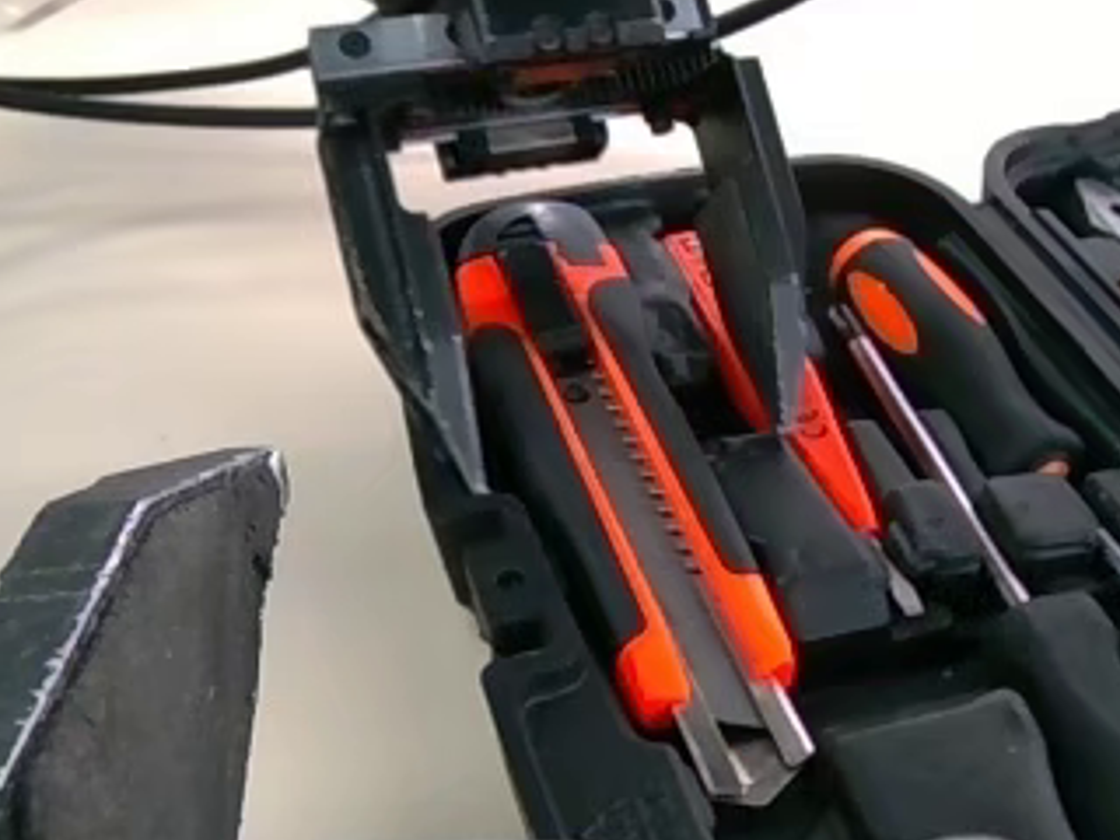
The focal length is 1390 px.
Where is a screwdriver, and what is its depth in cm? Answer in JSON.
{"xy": [603, 453], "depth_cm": 25.2}
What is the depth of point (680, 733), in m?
0.219
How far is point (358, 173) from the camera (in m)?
0.246
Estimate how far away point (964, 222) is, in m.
0.329
